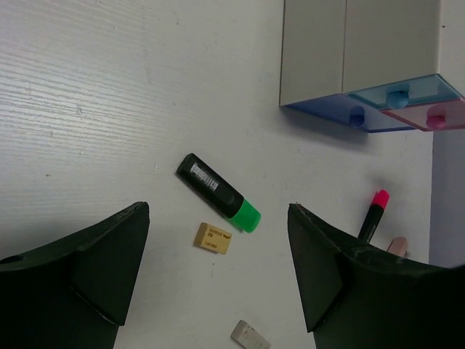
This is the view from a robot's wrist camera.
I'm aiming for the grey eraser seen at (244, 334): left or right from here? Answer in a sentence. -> Aligning the TCP with the grey eraser seen at (244, 334) requires a shift to the right.
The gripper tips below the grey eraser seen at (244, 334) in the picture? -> No.
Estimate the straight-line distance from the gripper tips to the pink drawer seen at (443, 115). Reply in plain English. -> Distance from the fingertips to the pink drawer seen at (443, 115): 0.324 metres.
